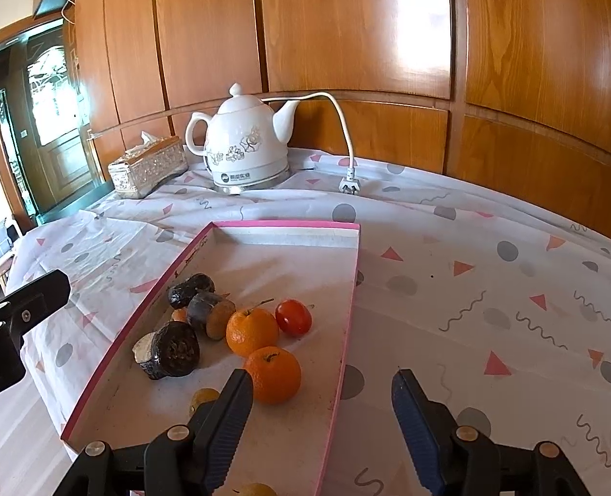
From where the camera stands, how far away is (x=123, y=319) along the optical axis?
272mm

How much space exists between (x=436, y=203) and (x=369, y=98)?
0.226 m

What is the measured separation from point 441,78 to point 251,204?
0.364m

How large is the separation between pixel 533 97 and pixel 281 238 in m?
0.438

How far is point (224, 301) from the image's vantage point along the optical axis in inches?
9.20

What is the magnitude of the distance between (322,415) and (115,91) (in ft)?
4.083

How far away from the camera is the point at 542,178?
0.365 metres

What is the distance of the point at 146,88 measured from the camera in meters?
0.761

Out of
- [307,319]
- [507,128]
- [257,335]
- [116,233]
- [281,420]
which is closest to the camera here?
[281,420]

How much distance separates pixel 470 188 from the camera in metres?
0.432

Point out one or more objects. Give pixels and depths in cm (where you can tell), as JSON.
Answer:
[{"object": "white floral kettle", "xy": [246, 148], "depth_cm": 48.0}, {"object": "red tomato", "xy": [293, 316], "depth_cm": 22.5}, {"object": "silver tissue box", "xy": [146, 166], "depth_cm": 60.0}, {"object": "pink-rimmed tray", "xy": [346, 296]}]

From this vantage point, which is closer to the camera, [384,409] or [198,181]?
[384,409]

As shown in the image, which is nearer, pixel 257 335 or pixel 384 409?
pixel 384 409

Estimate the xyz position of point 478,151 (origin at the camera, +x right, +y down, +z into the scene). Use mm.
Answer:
(279, -172, 417)

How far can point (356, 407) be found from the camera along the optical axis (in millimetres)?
181

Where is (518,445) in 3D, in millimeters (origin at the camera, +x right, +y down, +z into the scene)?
(152, 133, 135)

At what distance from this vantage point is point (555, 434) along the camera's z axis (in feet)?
0.433

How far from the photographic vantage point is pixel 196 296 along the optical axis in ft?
0.776
